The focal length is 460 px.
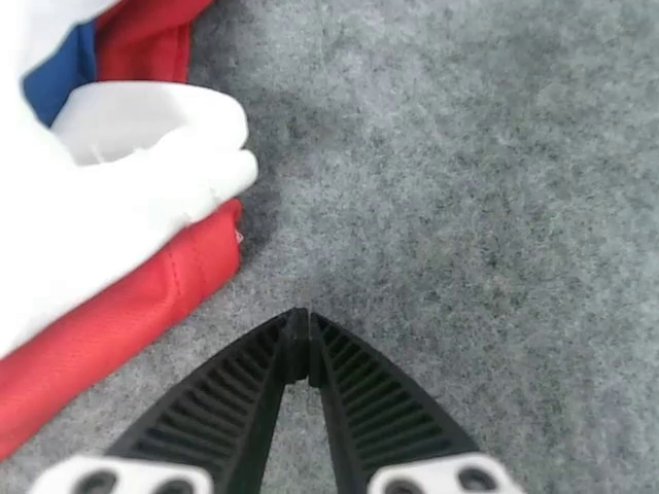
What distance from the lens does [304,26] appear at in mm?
148

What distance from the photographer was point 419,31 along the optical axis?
0.15 m

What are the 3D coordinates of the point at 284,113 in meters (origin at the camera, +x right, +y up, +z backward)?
(-0.017, 0.042, -0.145)

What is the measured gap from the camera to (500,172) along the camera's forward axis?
142 mm

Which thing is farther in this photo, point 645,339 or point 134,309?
point 645,339

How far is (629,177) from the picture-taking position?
14.1 cm

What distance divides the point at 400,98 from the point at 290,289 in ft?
0.22

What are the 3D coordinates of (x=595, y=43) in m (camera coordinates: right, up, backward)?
(0.080, 0.064, -0.145)

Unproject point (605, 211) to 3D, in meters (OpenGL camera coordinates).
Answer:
(0.080, 0.011, -0.140)

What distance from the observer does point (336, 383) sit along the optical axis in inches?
3.84

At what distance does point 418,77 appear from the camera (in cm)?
14.5

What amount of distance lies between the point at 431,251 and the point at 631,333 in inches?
2.46

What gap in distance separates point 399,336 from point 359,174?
0.165ft

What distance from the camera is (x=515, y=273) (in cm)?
13.9

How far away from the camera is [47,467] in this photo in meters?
0.14

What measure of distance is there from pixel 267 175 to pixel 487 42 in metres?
0.08

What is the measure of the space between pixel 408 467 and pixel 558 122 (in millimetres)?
116

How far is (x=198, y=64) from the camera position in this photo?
147 mm

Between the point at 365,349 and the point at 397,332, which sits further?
the point at 397,332
